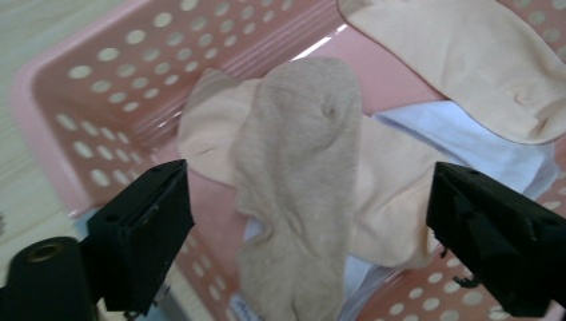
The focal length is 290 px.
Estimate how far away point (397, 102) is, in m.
0.209
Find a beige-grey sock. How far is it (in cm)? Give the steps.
Location: (298, 141)
Endpoints: (236, 189), (354, 189)
Size in the image = 354 - 236 = 118 px
Actual size ≈ 7.5 cm
Depth = focal length × actual size / size in the image = 290 × 7.5 / 118 = 18.4 cm
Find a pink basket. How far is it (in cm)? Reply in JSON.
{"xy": [103, 90], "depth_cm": 15.2}
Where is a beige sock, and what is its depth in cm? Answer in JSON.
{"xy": [462, 40], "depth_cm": 21.2}
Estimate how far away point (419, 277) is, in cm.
18.2
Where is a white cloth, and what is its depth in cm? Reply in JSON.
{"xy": [519, 163], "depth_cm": 17.5}
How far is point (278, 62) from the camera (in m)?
0.207
